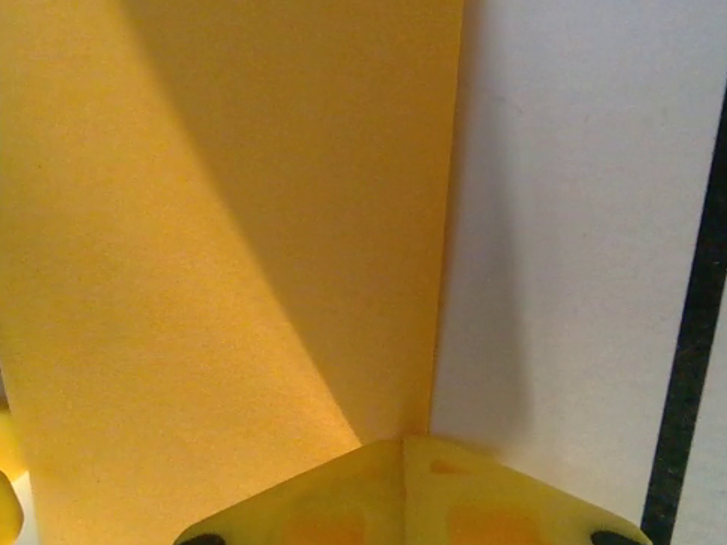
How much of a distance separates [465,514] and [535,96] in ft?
0.17

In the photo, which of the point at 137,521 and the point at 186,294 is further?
the point at 137,521

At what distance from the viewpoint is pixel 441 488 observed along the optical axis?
74mm

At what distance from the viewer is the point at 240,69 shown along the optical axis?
0.09m

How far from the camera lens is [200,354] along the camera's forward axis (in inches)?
4.38

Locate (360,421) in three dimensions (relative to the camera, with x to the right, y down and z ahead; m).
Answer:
(0.000, 0.024, 0.097)

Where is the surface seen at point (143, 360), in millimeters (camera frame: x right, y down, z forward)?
(-43, 17, 119)

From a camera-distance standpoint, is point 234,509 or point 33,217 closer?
point 234,509

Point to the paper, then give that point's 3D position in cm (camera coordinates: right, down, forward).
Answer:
[210,187], at (-2.6, -1.5, 10.2)

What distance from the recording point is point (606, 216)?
7.3 centimetres

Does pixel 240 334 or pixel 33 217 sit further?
pixel 33 217

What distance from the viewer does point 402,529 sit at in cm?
6.5

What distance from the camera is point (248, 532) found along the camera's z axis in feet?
0.22

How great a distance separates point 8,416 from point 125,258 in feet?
0.20

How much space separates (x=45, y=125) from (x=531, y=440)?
0.11m

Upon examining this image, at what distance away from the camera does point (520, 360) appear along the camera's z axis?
82 millimetres

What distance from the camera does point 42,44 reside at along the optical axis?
4.53 inches

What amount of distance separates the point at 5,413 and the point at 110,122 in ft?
0.26
